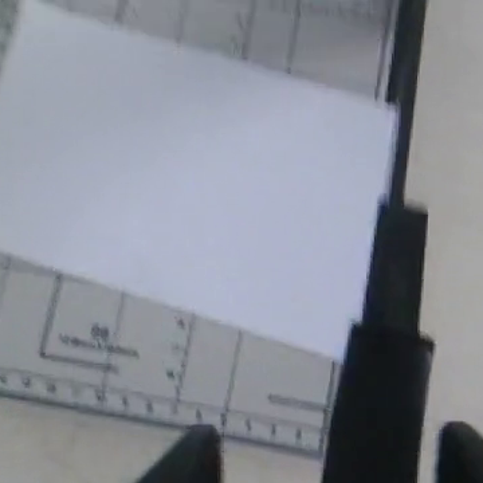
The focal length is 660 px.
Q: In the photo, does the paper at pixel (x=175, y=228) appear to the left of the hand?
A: Yes
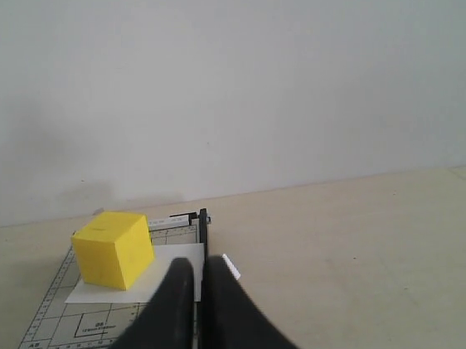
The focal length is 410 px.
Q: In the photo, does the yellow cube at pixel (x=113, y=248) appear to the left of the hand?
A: Yes
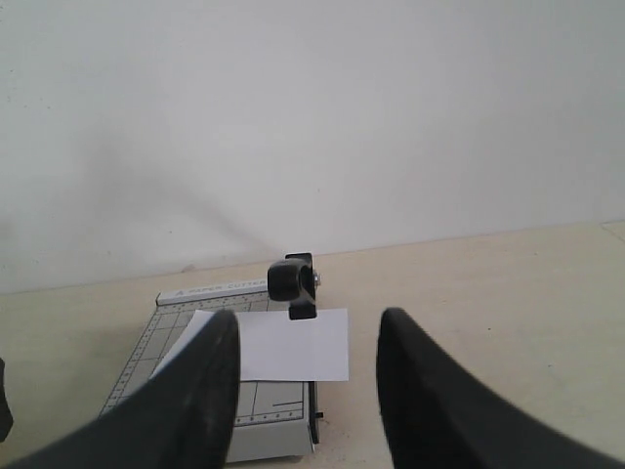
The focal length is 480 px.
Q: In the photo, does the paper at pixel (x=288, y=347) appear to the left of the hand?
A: Yes
